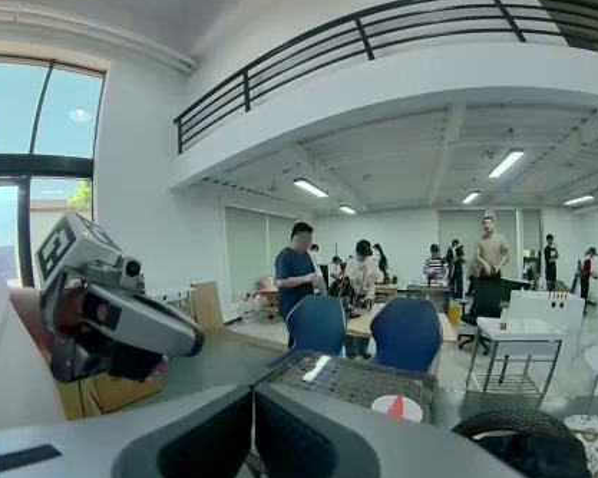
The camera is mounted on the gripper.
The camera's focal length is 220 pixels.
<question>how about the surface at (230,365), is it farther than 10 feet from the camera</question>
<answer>No</answer>
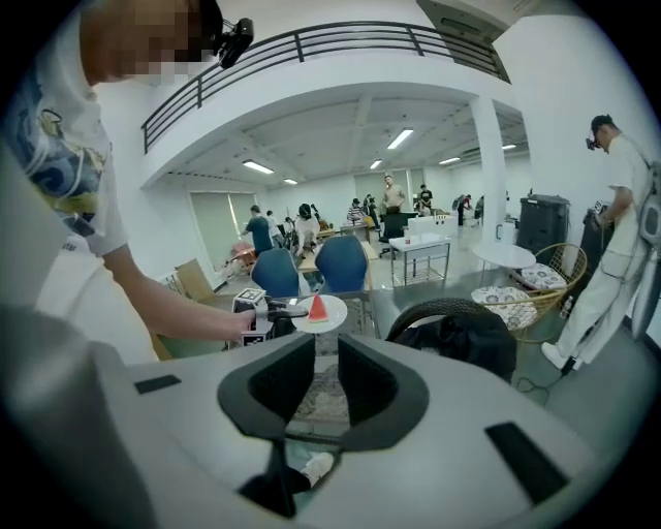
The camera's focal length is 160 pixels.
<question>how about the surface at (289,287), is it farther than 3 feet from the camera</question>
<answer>Yes</answer>
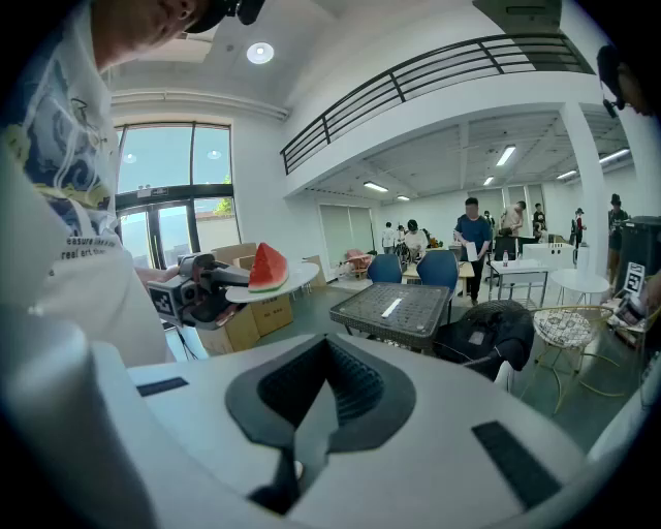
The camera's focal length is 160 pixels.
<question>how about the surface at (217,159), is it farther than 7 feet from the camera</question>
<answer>Yes</answer>
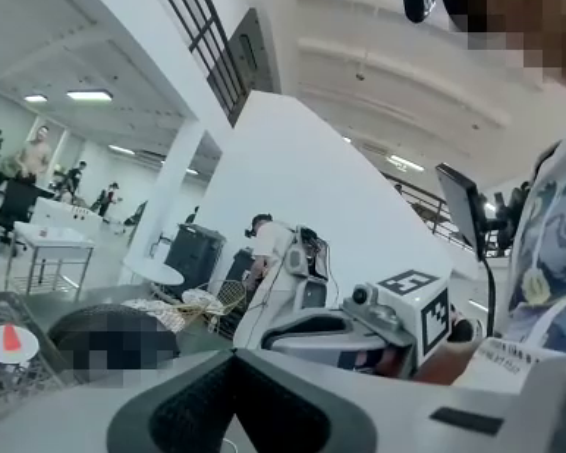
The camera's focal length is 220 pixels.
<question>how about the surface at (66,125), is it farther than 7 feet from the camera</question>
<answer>Yes</answer>
